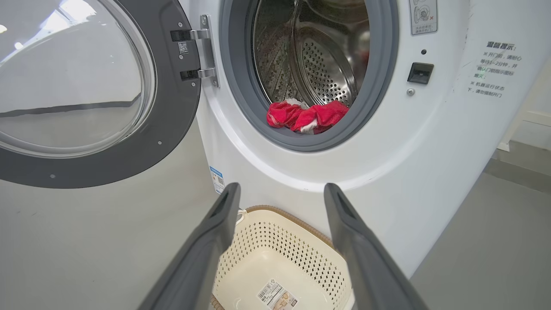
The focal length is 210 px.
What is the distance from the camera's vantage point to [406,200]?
30.0cm

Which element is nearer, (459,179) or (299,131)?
(459,179)

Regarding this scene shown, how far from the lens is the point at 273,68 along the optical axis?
675 millimetres

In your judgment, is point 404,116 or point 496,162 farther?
point 496,162

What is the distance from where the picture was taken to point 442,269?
531 mm

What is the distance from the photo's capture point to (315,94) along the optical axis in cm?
74.4

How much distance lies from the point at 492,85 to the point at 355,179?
0.205 m

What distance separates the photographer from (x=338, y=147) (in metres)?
0.359

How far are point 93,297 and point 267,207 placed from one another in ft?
1.513

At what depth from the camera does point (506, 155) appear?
834 millimetres

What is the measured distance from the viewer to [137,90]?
1.331ft

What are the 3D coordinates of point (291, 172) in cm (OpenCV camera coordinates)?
(3.8, 0.1, 46.2)

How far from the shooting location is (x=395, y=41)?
24.1 cm

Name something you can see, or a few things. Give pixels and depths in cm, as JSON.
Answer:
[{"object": "drum", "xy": [320, 65], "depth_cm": 68.8}]

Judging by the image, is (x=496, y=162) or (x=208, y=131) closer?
(x=208, y=131)

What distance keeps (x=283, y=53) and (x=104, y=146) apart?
0.574m

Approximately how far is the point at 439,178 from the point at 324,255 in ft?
0.922

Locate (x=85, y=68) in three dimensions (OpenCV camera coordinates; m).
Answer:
(-0.320, -0.176, 0.345)
